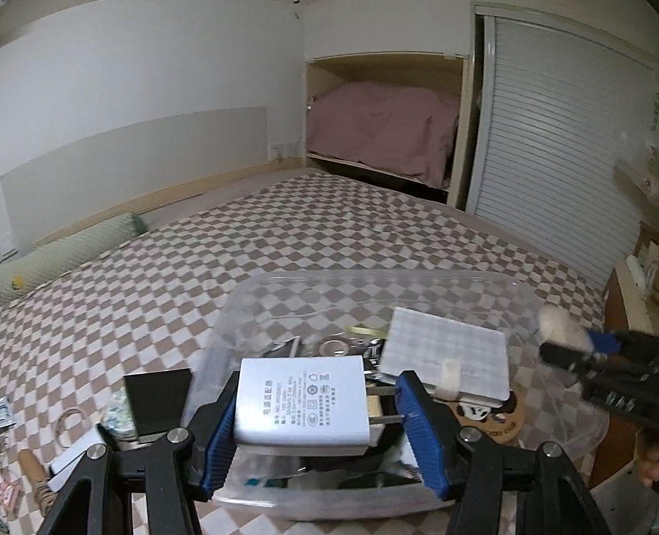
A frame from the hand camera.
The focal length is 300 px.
Find how much deeper pixel <416, 151> is than pixel <483, 466> in this image. Report lengths in inches. Digits only.
38.6

Find how much deeper pixel <130, 112> is than pixel <407, 431> in this image. Report lengths in inches. Digits only.
26.9

Find how much deeper pixel <554, 202> is than pixel <485, 374> in this image. Report lengths in inches. Digits only.
19.1

Find the real distance, not the image one, between pixel <483, 466> and pixel <416, 151>. Report lengths in inches. Digits only.
44.9

What distance is pixel <196, 483> from the camera at, in inches? Digits only.
2.2

